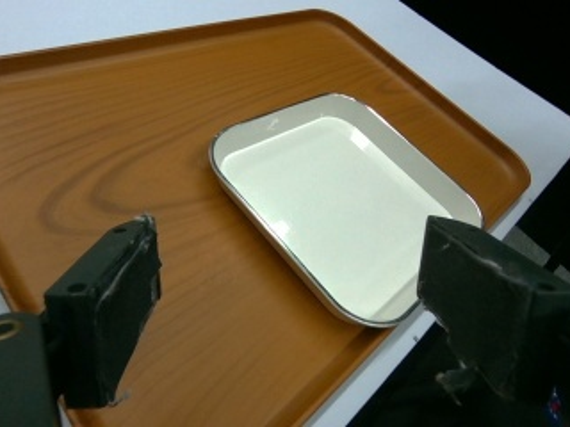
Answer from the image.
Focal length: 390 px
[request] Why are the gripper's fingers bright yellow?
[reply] They aren't yellow; the gripper's fingers are dark, close to black.
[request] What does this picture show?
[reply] An empty white dish with a metallic-looking rim sits on a brown wood-grain tray on a white surface, with two dark gripper fingers in the foreground.
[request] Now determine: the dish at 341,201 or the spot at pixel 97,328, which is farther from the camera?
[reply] The dish at 341,201, I'd say.
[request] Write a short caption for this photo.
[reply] A robot gripper reaches toward an empty white dish on a brown tray.
